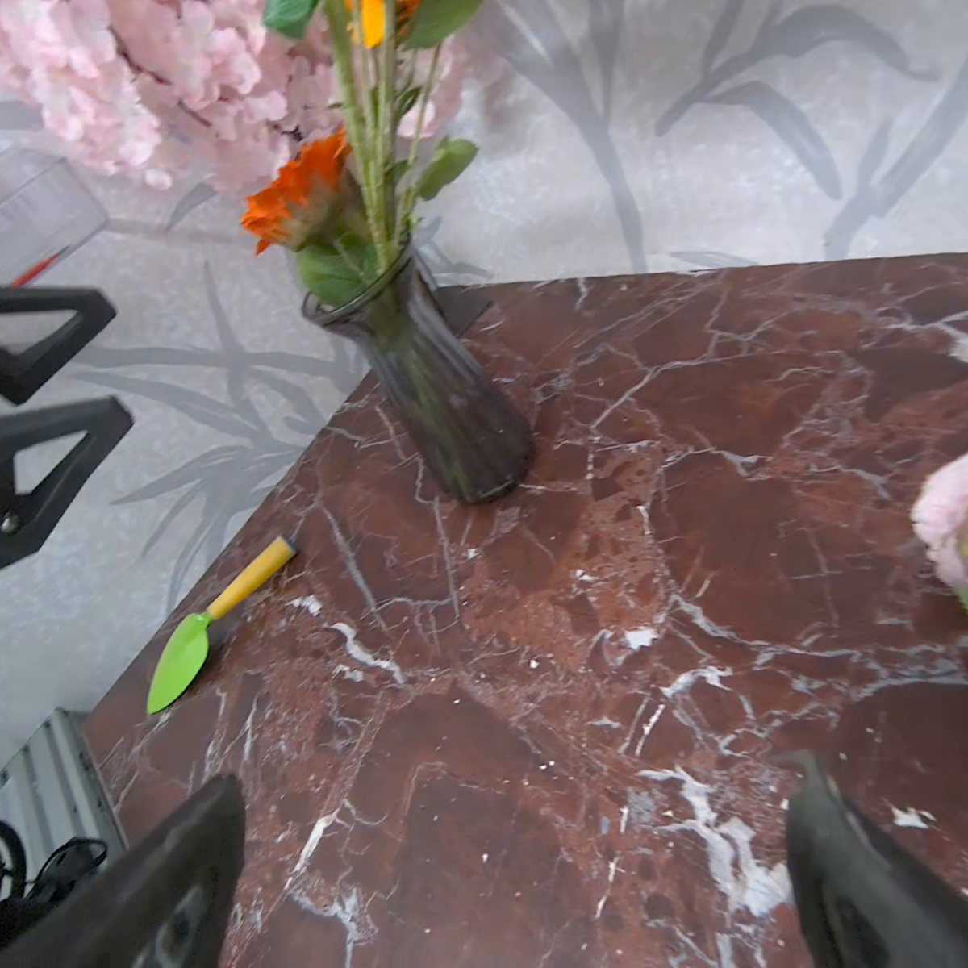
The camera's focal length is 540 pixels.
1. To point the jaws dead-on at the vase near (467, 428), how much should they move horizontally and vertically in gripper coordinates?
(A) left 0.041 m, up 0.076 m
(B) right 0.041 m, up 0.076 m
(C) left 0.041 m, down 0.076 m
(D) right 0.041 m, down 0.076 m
(C)
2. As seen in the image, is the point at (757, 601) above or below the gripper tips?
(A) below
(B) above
(B)
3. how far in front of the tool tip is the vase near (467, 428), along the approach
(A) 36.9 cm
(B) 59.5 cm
(A)
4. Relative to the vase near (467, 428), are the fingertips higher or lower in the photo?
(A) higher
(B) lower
(B)
